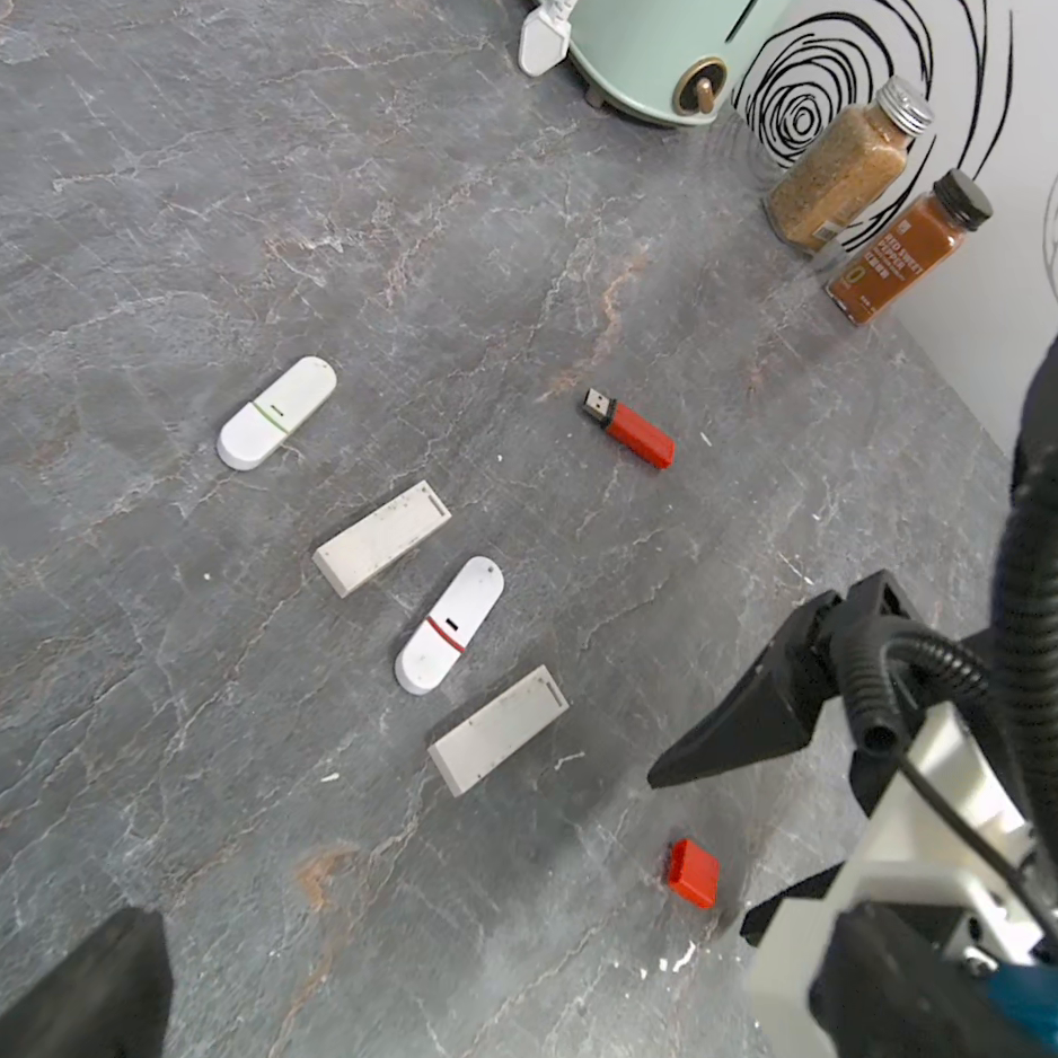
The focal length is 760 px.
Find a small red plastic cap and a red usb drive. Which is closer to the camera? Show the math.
Small red plastic cap: pixel (693, 871), depth ≈ 27.8 cm
Red usb drive: pixel (625, 424), depth ≈ 37.7 cm
Comparison: 27.8 < 37.7
Closer: small red plastic cap
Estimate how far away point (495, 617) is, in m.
0.29
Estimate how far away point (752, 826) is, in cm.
31.1
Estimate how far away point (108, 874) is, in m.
0.20
